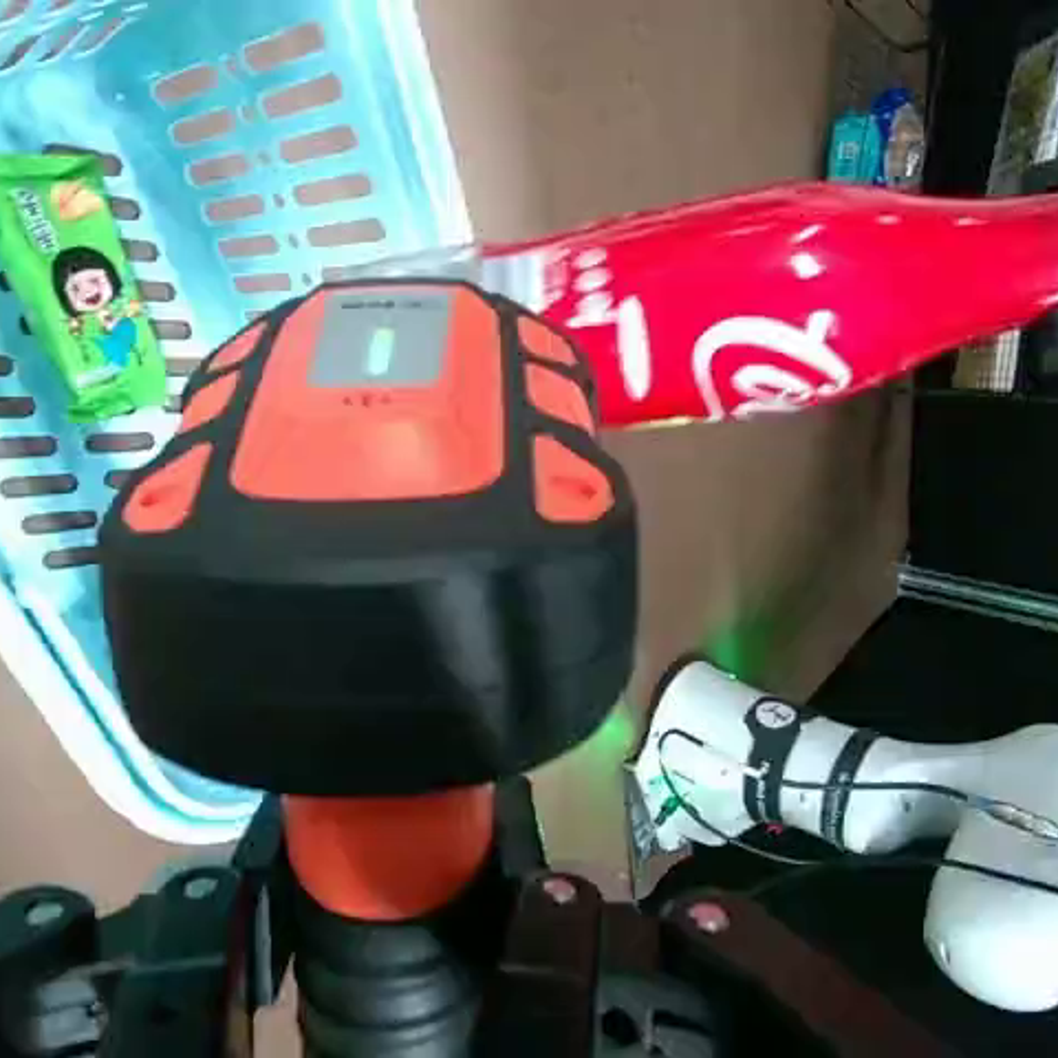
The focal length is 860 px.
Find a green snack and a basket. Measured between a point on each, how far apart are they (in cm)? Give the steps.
Green snack: at (47, 221), depth: about 38.3 cm
Basket: at (267, 137), depth: about 38.5 cm
Difference across the image: about 10.6 cm
Depth difference = 38.5 - 38.3 = 0.2 cm
Straight-line distance = sqrt(difference across the image^2 + depth difference^2) = sqrt(10.6^2 + 0.2^2) = 10.6 cm
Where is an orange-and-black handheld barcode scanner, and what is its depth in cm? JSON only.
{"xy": [371, 563], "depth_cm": 8.2}
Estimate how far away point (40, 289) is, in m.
0.383
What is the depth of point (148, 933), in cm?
9.9
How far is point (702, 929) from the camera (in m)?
0.099
